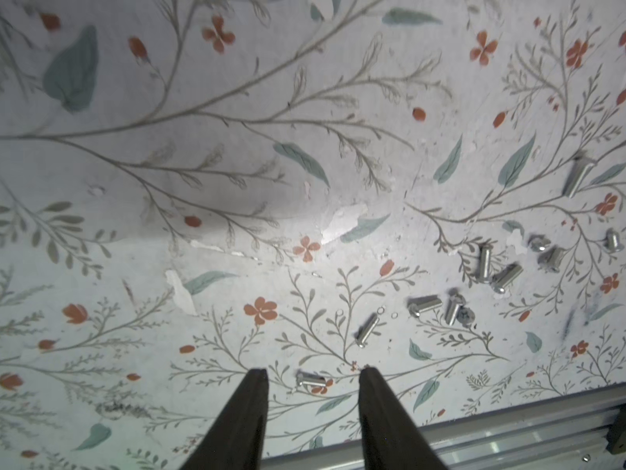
is the camera less than 4.5 in away from the aluminium rail at [529, 419]
Yes or no?
Answer: No
The leafy desktop at [204, 162] further away than pixel [20, 435]? Yes or no?
Answer: No
How far into the scene is pixel [186, 387], counting from the camera? Round it.
Answer: 7 in
Depth to pixel [52, 102], please. Round it.
Answer: 4 in
Estimate the distance between the camera and pixel [596, 100]. Round it.
Answer: 6 in
